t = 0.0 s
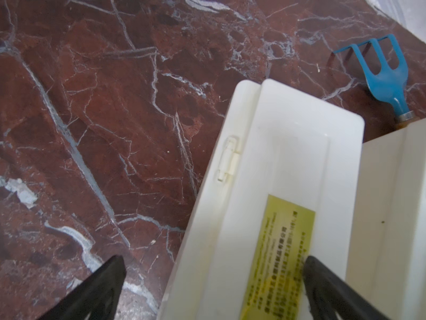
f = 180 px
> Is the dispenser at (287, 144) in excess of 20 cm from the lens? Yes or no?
no
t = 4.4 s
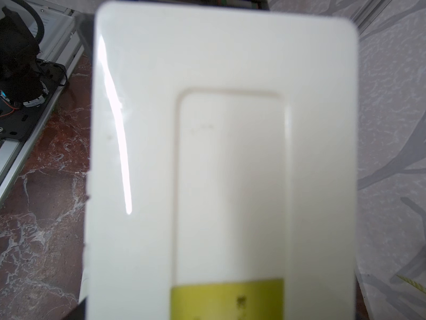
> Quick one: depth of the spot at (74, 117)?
38.3 cm
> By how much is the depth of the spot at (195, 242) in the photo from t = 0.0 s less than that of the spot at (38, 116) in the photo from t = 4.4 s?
25.5 cm
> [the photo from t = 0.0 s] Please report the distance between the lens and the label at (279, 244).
9.8 cm
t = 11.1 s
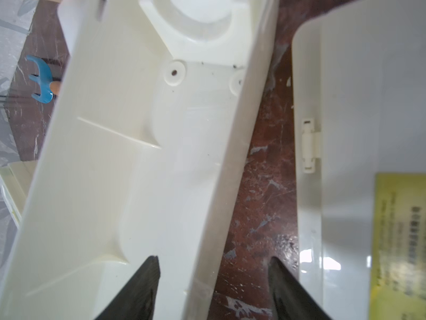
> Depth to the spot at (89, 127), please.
12.3 cm
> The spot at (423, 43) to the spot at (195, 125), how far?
13.2 cm
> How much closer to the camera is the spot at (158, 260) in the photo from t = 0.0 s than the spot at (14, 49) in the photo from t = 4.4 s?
11.9 cm
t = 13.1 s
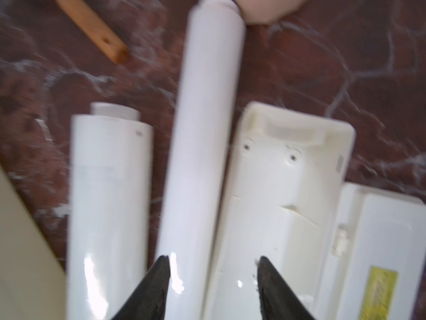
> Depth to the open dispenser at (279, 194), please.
21.1 cm
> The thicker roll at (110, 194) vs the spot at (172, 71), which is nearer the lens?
the thicker roll at (110, 194)
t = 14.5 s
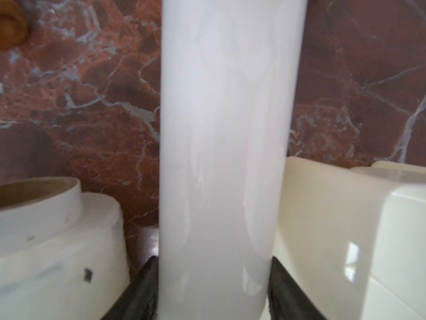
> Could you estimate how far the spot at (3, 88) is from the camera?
8.6 cm
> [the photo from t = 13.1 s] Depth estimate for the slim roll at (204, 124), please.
16.3 cm
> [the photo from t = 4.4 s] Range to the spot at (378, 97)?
46.7 cm
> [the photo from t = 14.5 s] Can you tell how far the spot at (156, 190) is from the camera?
10.9 cm
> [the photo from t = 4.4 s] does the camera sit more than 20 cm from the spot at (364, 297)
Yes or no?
yes
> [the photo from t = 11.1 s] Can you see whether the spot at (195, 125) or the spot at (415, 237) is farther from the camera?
the spot at (195, 125)
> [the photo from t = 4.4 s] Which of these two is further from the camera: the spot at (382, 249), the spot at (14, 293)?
the spot at (382, 249)
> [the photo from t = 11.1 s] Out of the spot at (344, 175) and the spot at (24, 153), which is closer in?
the spot at (344, 175)
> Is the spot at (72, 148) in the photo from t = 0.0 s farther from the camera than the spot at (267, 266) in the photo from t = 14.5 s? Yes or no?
yes
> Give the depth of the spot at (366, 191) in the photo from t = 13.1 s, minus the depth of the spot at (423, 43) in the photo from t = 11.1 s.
11.8 cm
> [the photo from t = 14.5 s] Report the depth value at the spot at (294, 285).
7.2 cm
